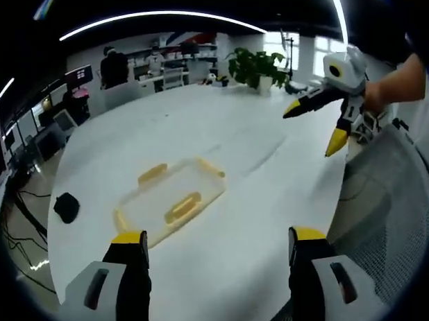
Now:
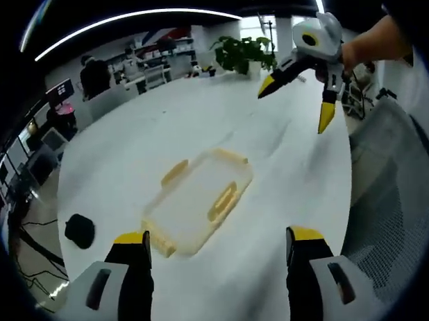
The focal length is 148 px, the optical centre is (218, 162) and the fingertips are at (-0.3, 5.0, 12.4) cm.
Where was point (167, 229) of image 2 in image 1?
[134, 221]
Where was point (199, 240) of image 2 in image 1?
[155, 238]
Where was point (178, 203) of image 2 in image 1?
[149, 201]
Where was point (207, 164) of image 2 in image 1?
[187, 171]
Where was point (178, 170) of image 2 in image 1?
[155, 172]
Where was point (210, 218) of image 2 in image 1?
[167, 220]
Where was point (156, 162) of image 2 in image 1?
[143, 161]
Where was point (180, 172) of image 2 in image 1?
[159, 174]
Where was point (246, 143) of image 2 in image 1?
[231, 158]
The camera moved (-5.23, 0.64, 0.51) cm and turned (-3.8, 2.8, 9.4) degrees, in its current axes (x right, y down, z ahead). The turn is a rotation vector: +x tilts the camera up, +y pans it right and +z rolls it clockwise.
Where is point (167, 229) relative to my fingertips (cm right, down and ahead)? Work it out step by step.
In image 1: (134, 221)
Lens distortion: too large to triangulate
Estimated depth ≈ 18.6 cm
Right of the camera ≈ -7.2 cm
Down from the camera ≈ 9.4 cm
Offset = (right, down, depth) − fingertips = (-7.2, 9.4, 18.6) − (-0.3, 5.0, 12.4) = (-6.9, 4.4, 6.2) cm
Is that point where the fingertips would close? no
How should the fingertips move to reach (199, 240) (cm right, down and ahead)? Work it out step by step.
In image 1: (155, 238)
Lens distortion: too large to triangulate
Estimated depth ≈ 17.2 cm
Right of the camera ≈ -2.4 cm
Down from the camera ≈ 10.1 cm
Offset = (right, down, depth) − fingertips = (-2.4, 10.1, 17.2) − (-0.3, 5.0, 12.4) = (-2.1, 5.1, 4.8) cm
Is that point where the fingertips would close? no
